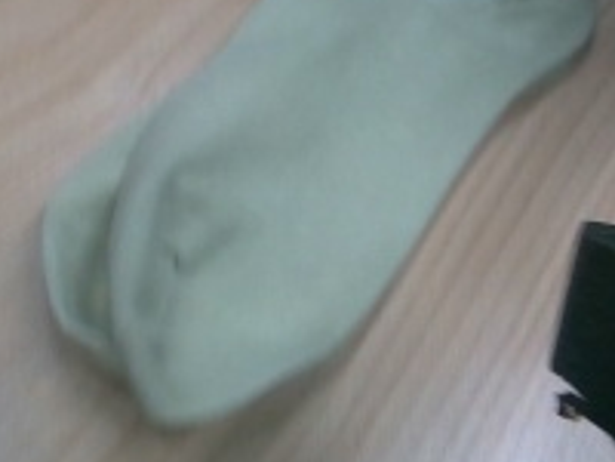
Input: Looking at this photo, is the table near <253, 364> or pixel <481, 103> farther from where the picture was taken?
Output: pixel <481, 103>
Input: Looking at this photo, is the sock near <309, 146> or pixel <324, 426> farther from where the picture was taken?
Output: sock near <309, 146>
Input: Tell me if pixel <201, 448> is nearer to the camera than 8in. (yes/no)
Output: Yes.
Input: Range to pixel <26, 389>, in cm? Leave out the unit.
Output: 14.0
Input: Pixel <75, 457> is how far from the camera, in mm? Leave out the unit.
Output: 136
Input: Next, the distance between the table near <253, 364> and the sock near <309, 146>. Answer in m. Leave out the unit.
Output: 0.065
